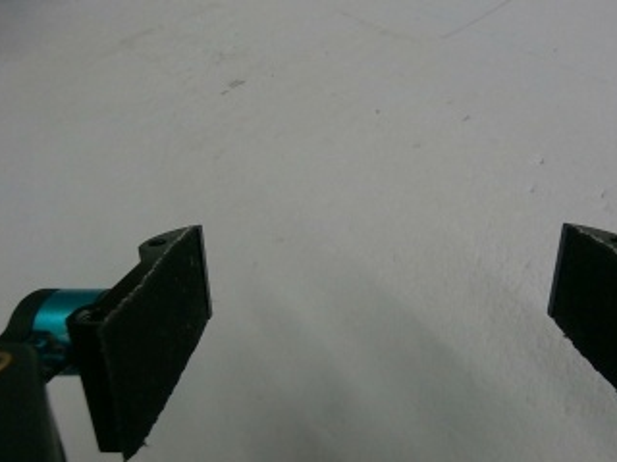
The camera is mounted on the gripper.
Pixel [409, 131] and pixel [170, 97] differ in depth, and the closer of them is pixel [409, 131].
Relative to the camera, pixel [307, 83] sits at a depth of 23.4cm.
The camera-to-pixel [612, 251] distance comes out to 7.6cm.
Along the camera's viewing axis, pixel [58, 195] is 19.7cm out.
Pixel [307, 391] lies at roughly 13.0cm from the camera.
